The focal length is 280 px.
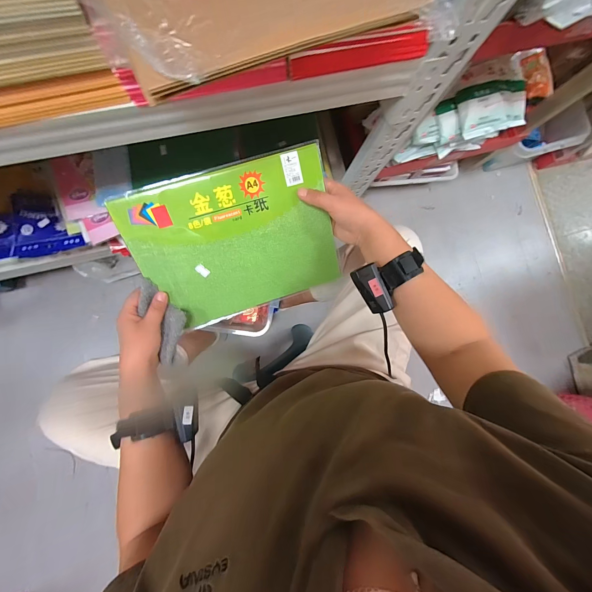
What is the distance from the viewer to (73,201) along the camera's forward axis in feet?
1.803

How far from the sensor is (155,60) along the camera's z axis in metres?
0.182

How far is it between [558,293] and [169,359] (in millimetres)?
1350

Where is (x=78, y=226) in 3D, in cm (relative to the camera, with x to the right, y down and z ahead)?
(-46.1, -14.7, 57.2)

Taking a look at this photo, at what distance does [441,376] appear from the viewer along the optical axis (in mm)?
354

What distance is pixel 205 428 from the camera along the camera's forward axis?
483mm

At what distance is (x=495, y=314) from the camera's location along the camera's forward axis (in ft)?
3.379

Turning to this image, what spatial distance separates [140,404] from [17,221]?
538 mm

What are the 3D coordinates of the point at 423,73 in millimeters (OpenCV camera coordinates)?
(180, -318, 391)

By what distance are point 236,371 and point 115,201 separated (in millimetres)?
665

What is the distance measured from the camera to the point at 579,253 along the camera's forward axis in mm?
1073

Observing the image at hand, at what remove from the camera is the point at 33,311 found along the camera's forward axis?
2.881 ft

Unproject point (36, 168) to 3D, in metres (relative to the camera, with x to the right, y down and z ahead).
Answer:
(-0.546, -0.269, 0.566)

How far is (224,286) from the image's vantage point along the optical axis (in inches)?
17.21

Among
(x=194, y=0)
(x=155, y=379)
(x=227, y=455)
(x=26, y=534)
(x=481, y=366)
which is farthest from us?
(x=26, y=534)

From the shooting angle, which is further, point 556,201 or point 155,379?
point 556,201

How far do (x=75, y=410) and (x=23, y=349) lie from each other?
0.690 meters

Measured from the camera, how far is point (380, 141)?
0.547 metres

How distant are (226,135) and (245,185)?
0.954 feet

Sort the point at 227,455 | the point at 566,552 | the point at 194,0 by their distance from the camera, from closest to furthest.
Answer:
the point at 566,552
the point at 194,0
the point at 227,455

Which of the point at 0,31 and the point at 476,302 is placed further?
the point at 476,302

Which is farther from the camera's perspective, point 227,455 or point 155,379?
point 155,379

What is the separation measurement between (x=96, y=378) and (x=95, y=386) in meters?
0.015
